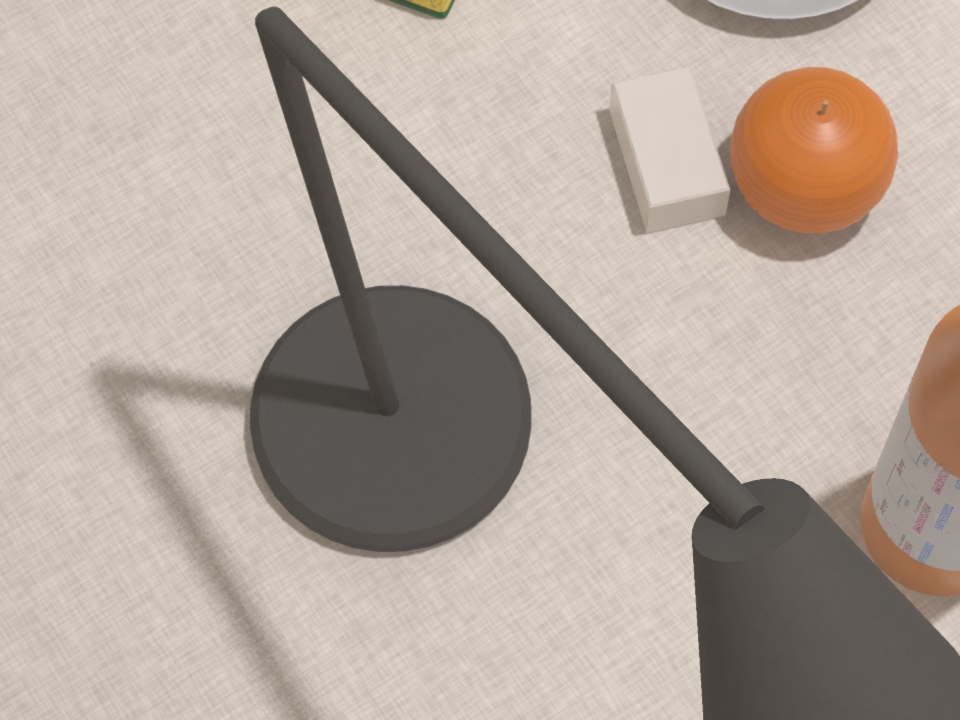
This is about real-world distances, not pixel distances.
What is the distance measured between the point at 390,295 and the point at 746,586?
47.3 cm

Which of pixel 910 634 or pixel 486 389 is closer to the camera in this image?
pixel 910 634

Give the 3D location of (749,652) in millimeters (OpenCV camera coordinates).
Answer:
(86, 94, 755)

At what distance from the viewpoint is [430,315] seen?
3.888 ft

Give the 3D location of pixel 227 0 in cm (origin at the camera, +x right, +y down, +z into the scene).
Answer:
(-13.7, -19.5, 128.0)

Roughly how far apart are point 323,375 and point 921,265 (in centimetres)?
31.2

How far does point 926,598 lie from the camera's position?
1143 mm

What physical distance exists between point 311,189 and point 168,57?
0.952 feet

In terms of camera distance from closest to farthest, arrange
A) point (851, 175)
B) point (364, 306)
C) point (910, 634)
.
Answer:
point (910, 634) < point (364, 306) < point (851, 175)

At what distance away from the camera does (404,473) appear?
115.2cm

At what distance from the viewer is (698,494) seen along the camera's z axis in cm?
116.5

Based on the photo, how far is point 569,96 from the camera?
4.115 feet

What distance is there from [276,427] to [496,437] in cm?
10.8

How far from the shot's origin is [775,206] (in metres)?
1.176

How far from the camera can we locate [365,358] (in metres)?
1.119

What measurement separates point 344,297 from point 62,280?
20.6 centimetres

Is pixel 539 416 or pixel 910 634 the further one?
pixel 539 416

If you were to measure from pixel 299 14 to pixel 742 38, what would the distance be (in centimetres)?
23.9

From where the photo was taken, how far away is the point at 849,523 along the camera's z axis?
115.8 cm

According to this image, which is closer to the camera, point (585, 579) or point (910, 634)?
point (910, 634)

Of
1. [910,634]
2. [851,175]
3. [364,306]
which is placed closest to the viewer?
[910,634]

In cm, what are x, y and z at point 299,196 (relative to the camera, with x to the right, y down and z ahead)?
(-9.4, -8.5, 123.2)

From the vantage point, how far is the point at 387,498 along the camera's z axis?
3.762 feet
